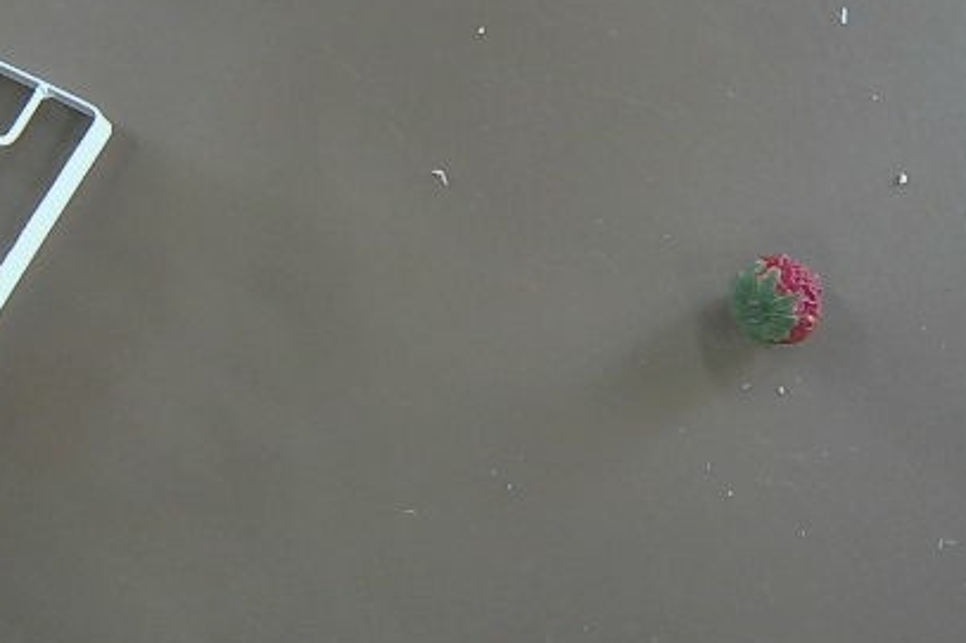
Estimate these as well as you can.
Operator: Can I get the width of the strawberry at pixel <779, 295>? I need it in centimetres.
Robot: ~3.1 cm
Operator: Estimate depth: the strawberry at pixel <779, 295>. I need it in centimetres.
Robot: ~38.0 cm
